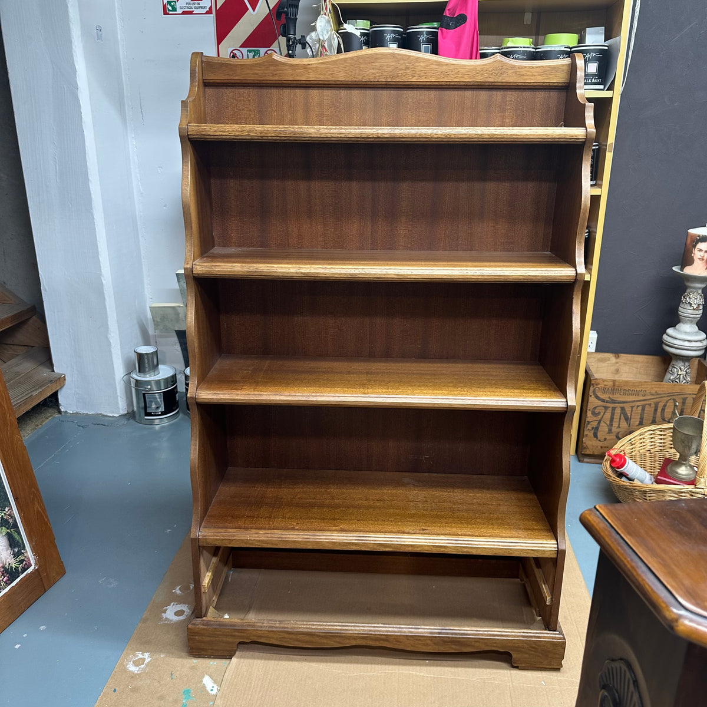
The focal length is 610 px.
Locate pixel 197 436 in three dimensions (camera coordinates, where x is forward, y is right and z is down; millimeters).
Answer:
(1673, -431, 228)

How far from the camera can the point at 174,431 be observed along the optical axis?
3.14 meters

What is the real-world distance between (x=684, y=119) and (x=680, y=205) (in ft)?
1.26

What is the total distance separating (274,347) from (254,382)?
0.25m

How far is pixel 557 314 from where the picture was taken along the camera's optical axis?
1.70 m

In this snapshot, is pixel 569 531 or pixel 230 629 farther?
pixel 569 531

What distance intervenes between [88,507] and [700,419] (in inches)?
94.7

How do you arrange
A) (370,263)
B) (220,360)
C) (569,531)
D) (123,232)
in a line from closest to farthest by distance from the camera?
(370,263) → (220,360) → (569,531) → (123,232)

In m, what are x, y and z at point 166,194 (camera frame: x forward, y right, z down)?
(3.26, -1.00, -0.85)

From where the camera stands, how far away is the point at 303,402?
164cm

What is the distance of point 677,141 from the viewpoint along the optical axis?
278cm

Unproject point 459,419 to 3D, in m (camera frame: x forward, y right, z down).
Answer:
(1.97, 0.34, 0.21)

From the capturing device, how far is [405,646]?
5.75ft

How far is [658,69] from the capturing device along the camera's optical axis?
270 cm

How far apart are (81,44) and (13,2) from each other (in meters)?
0.34

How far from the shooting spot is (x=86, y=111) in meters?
2.82

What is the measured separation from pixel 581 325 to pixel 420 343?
1.12 metres

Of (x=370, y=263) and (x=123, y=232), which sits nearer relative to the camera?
(x=370, y=263)

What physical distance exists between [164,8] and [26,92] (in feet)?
2.54

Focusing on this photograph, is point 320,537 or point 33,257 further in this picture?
point 33,257

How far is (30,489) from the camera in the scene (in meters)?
2.01

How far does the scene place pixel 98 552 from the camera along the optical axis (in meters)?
2.21

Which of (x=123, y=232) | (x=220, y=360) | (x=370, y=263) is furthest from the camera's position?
(x=123, y=232)
